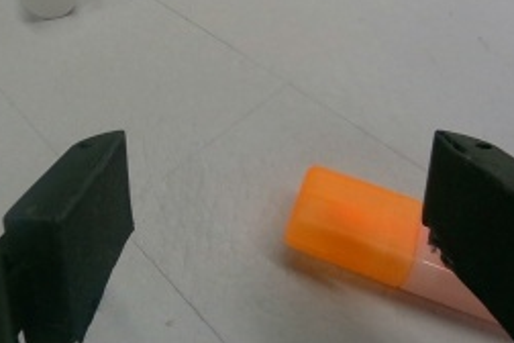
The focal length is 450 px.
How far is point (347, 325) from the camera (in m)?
0.129
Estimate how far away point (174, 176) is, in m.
0.164
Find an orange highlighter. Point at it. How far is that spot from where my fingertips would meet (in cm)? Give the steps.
Where the fingertips would meet: pixel (273, 160), depth ≈ 11.2 cm
Orange highlighter: pixel (357, 227), depth ≈ 12.8 cm
Ahead = object depth - fingertip depth = 12.8 - 11.2 = 1.6 cm
Right of the fingertips ≈ 2.6 cm
Down from the fingertips ≈ 2.1 cm
Distance = √(ahead² + right² + down²) = √(1.6² + 2.6² + 2.1²) = 3.7 cm
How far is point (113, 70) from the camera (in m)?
0.203
